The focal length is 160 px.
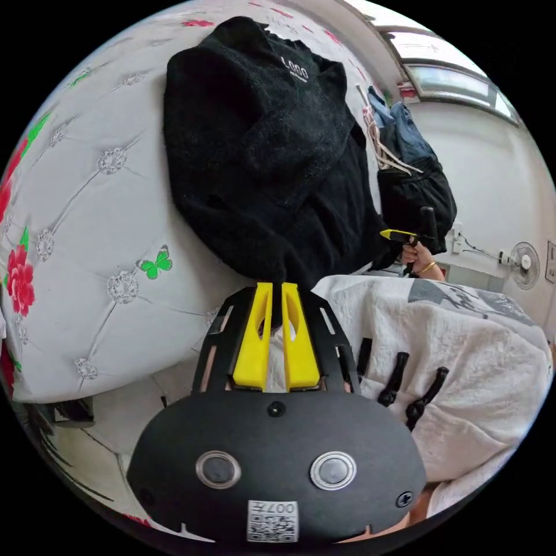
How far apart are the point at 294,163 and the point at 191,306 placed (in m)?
0.219

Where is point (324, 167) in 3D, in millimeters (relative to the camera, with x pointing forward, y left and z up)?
(216, -70, 185)

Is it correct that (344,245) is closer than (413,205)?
Yes

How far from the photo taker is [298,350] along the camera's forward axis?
0.241 ft

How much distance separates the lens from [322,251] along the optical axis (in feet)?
0.918

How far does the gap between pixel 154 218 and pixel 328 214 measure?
0.841ft

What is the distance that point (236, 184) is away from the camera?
15.5 centimetres

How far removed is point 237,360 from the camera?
0.067 meters

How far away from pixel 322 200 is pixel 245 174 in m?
0.143

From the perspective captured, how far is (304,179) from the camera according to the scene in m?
0.204

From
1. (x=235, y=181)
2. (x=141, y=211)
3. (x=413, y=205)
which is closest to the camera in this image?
(x=141, y=211)

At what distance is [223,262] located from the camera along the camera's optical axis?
0.184m

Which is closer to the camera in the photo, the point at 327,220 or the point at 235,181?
the point at 235,181

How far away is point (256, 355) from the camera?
2.76 inches

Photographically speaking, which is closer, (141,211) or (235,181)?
(141,211)

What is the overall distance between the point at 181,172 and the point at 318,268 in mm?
251

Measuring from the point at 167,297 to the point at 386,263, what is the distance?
81.3 centimetres

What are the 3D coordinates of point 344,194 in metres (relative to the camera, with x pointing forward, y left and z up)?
(0.301, -0.137, 0.188)

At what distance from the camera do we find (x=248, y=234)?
6.59 inches

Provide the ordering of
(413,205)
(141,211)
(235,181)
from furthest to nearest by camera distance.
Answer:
(413,205), (235,181), (141,211)

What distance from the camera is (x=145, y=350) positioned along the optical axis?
0.427 feet

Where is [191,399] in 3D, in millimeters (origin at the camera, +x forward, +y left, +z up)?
(46, 33, -43)
